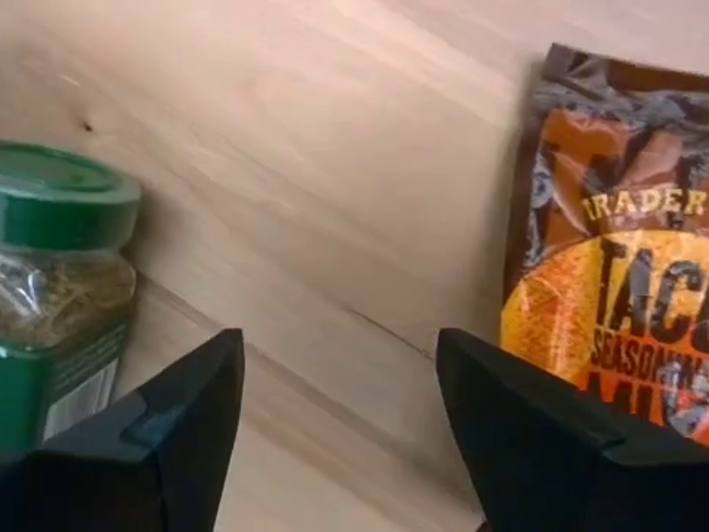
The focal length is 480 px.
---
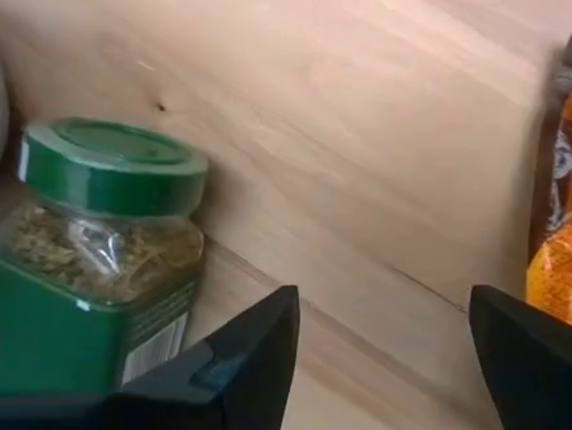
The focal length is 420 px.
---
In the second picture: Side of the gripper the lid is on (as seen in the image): left
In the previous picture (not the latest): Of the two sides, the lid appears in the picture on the left.
